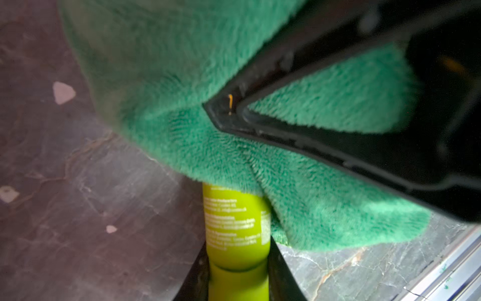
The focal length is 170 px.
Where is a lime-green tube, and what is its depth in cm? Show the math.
Position in the image: (238, 212)
Endpoints: (206, 242), (269, 242)
Size in pixels = 269 - 206 = 63 px
Real size ≈ 2.9 cm
Distance = focal length × real size / size in pixels = 170 × 2.9 / 63 = 7.8 cm
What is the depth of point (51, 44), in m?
0.072
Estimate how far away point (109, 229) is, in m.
0.085
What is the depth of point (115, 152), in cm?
8.2
